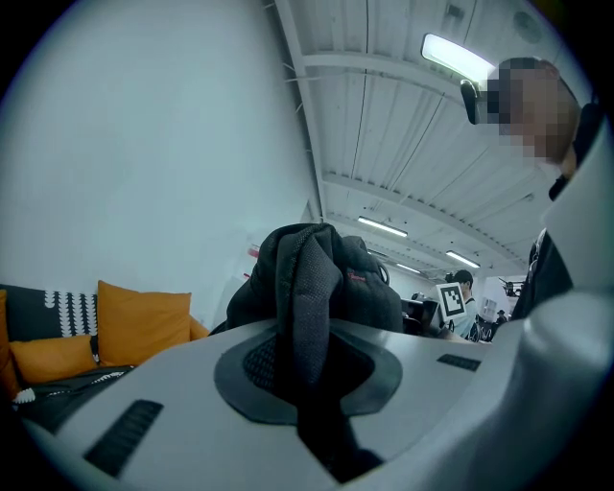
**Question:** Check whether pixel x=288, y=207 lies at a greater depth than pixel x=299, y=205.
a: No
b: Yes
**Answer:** a: No

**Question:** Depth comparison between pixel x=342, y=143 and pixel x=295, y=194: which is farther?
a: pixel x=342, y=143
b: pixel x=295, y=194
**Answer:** b: pixel x=295, y=194

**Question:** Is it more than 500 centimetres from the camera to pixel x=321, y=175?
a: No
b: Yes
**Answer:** a: No

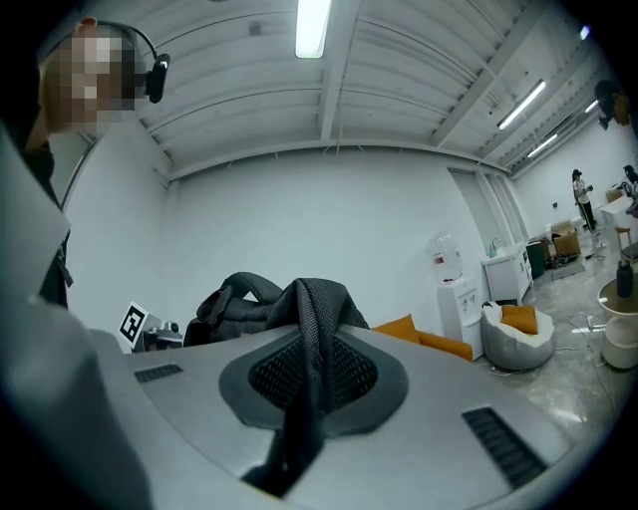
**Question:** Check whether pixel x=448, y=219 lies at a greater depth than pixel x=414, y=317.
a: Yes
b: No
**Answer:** a: Yes

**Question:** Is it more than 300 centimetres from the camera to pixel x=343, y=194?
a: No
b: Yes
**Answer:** a: No

